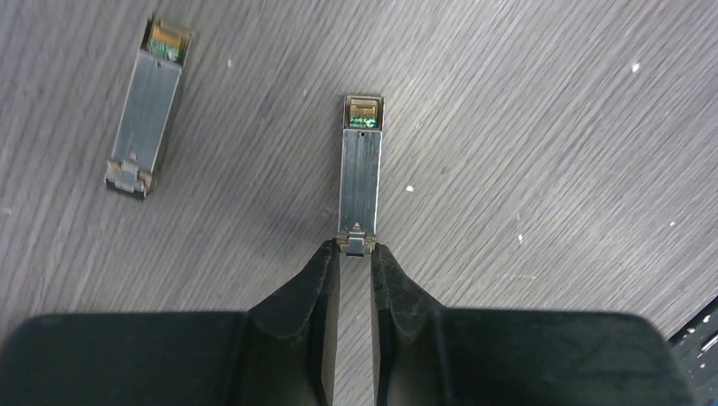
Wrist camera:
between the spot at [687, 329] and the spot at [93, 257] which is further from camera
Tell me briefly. The spot at [687, 329] is further away.
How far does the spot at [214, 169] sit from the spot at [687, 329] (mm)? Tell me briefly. The distance is about 247 mm.
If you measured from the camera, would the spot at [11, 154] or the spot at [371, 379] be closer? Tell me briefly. Pretty sure it's the spot at [11, 154].
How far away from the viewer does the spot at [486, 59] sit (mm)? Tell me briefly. It's 133 mm away.
